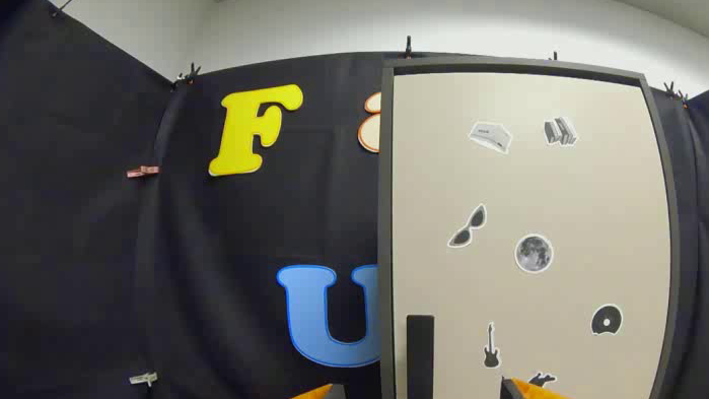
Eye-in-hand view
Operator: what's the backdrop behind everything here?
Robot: It's black fabric hung up with clips, with a pale wall showing above it.
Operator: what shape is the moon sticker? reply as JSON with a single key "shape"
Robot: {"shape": "round"}
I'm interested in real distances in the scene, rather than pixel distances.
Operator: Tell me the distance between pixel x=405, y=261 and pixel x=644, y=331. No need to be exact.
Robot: Approx. 321 mm
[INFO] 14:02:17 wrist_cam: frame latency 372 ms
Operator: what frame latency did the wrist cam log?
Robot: 372 ms
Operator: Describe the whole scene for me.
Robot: A beige panel with a dark grey frame and a black handle-like strip stands in front of a black fabric backdrop. Black-and-white stickers, including sunglasses, a moon and a guitar, are on the panel. Big colourful cutouts, such as a yellow F and a blue U, are on the fabric to the left, and bits of orange show at the bottom edge.
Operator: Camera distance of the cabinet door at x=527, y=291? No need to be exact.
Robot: Approx. 317 mm
